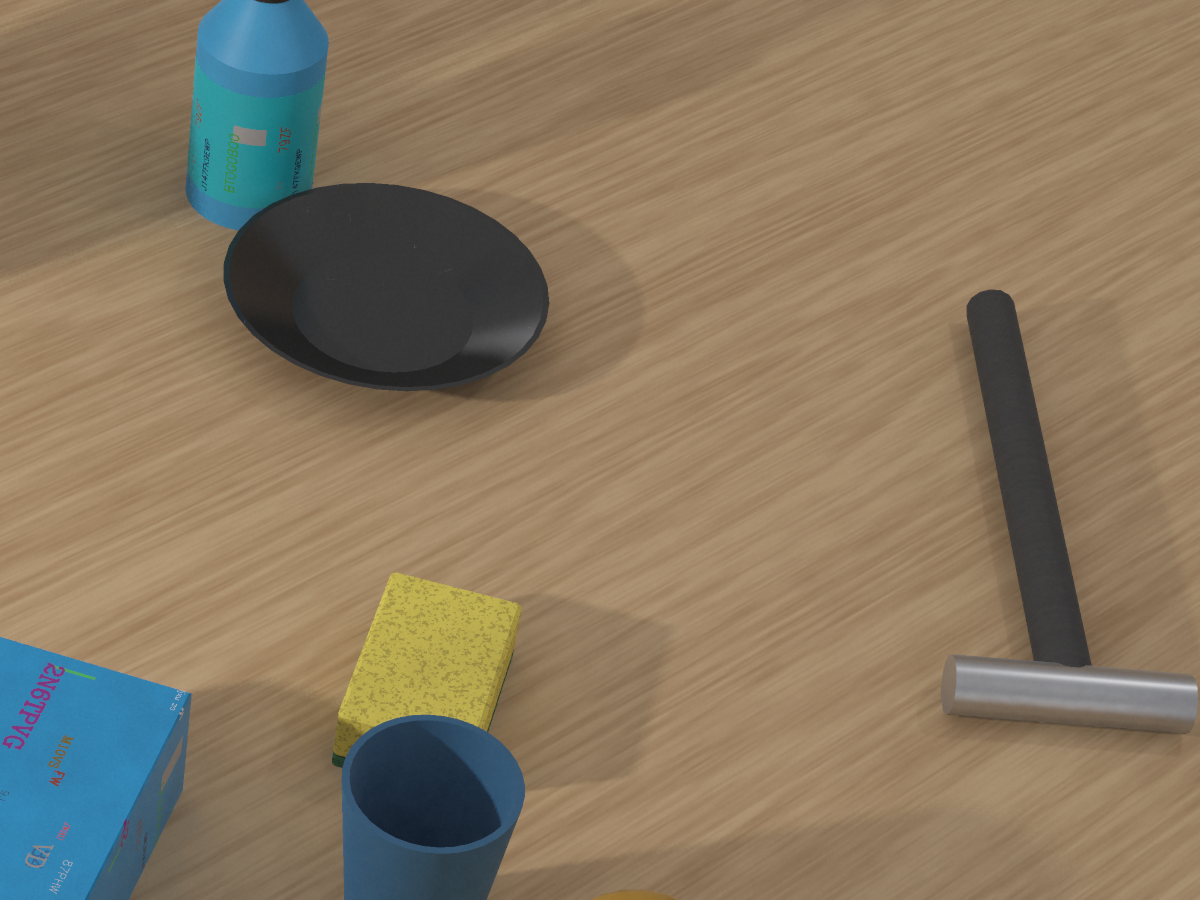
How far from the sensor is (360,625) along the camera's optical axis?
134.4cm

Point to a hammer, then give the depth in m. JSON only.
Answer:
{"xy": [1044, 575], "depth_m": 1.400}

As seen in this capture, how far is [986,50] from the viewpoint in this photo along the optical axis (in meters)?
1.76

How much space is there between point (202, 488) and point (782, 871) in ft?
1.06

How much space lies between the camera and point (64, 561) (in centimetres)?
134.5

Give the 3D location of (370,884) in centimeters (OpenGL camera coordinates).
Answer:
(-8.7, -16.5, -115.9)

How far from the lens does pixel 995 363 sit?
1512mm

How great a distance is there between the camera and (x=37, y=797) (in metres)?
1.17

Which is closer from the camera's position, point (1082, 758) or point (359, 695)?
point (359, 695)

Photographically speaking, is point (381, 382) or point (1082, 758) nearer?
point (1082, 758)

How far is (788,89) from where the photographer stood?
170.4 centimetres

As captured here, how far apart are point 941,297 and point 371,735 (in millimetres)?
526

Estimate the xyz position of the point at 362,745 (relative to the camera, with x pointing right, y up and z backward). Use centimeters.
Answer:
(-9.1, -11.3, -116.6)

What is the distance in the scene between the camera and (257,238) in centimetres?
150.3

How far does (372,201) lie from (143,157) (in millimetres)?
125

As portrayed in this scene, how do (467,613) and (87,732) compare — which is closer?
(87,732)

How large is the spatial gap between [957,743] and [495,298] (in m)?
0.34

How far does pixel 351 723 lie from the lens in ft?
4.14
